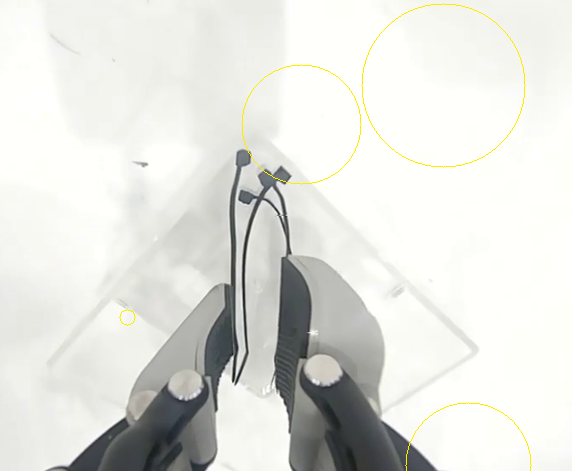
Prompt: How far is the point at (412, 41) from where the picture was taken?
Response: 12.2 cm

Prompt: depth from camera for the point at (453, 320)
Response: 16.1 cm

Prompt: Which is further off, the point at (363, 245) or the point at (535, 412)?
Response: the point at (535, 412)

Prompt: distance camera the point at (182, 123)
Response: 12.3 cm

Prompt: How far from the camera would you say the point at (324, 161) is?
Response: 13.2 cm

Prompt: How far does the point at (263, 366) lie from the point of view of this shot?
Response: 16.2 cm

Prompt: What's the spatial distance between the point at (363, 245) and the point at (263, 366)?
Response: 6.9 cm

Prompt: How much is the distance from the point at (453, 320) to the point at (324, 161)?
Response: 8.8 cm

